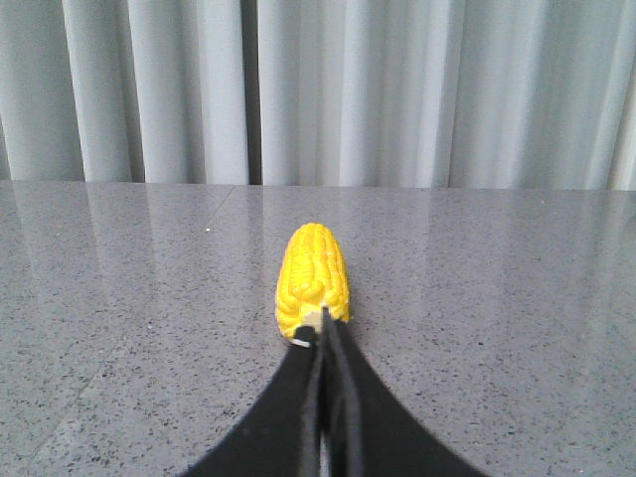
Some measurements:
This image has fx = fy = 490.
* **TCP to the corn along tool axis (mm):** 168
* **the corn horizontal offset from tool tip (mm):** left: 6
